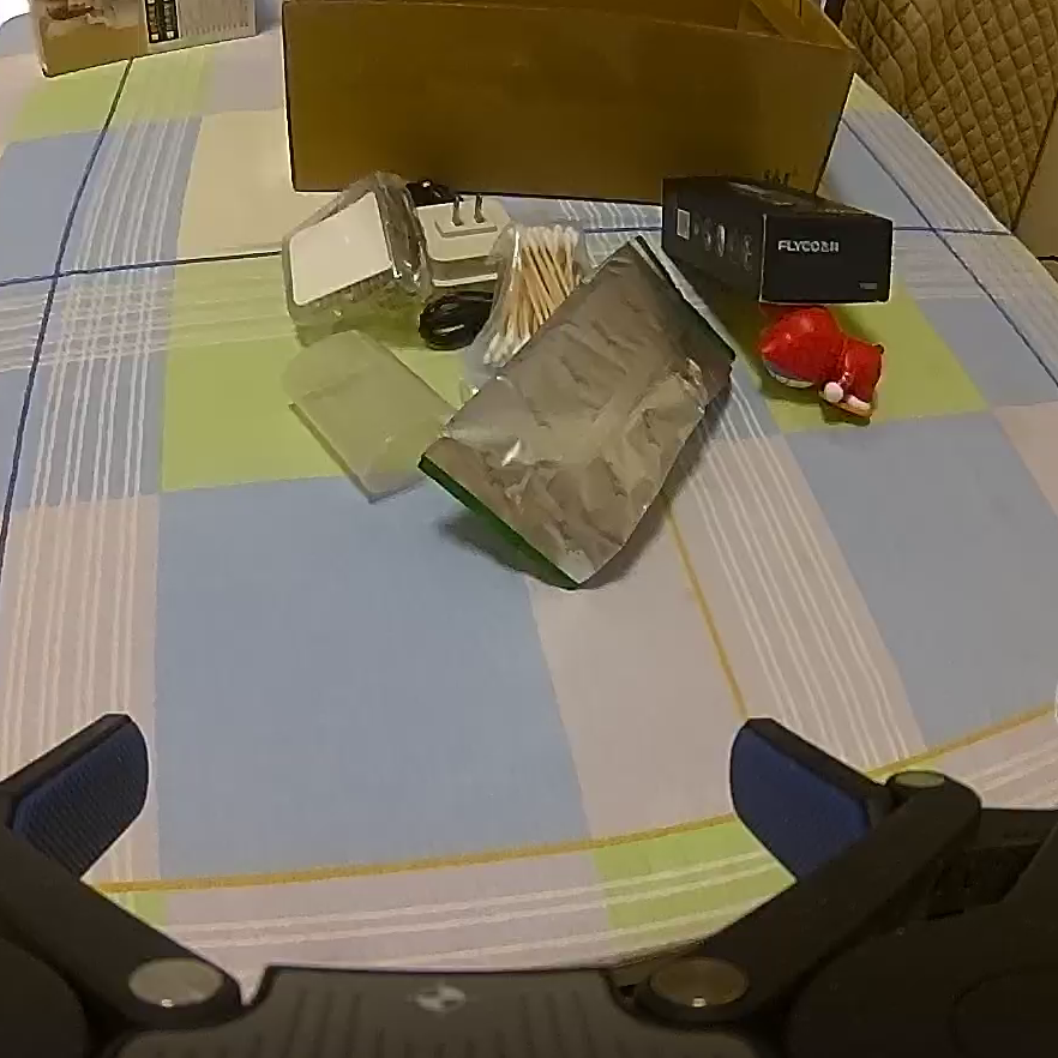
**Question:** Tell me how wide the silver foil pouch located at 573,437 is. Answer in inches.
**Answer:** 3.1 inches

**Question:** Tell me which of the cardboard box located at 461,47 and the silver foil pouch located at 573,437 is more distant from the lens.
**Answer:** The cardboard box is more distant.

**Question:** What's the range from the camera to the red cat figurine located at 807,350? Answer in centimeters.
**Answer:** The red cat figurine located at 807,350 sits about 40.1 centimeters away.

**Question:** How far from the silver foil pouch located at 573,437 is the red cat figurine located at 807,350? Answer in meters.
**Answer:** About 0.149 meters apart.

